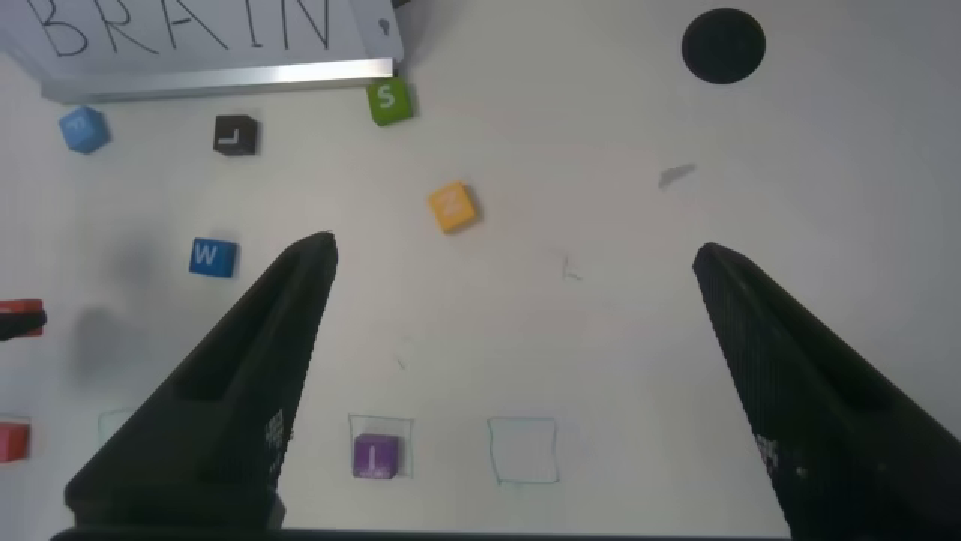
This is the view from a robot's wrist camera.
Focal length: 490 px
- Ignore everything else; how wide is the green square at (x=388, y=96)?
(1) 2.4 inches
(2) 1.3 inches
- 2
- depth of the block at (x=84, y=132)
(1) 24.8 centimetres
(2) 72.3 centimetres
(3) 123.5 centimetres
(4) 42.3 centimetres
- 4
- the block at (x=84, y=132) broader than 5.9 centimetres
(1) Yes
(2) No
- 2
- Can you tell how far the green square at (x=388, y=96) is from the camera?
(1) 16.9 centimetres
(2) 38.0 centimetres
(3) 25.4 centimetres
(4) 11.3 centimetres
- 2
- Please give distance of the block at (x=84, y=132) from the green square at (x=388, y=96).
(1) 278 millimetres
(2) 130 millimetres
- 1
